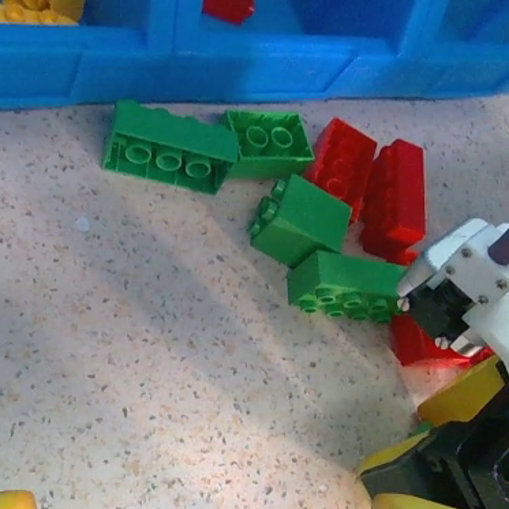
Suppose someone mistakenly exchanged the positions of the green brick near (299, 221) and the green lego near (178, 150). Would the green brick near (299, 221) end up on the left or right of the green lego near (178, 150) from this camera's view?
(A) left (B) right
A
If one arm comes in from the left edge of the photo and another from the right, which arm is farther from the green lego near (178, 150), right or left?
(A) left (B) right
B
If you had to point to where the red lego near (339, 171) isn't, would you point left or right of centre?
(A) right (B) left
B
